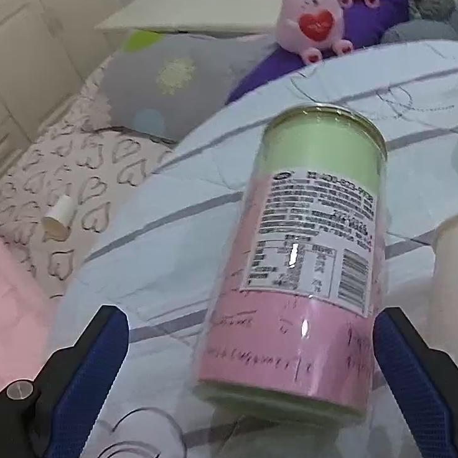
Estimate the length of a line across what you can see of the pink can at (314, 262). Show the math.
True size ≈ 5.8 cm
Endpoints: (230, 253), (383, 271)
Size in the image = √((383 − 230)² + (271 − 253)²) = 154 px
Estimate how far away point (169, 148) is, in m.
0.965
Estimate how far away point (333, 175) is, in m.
0.148
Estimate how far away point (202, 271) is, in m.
0.206
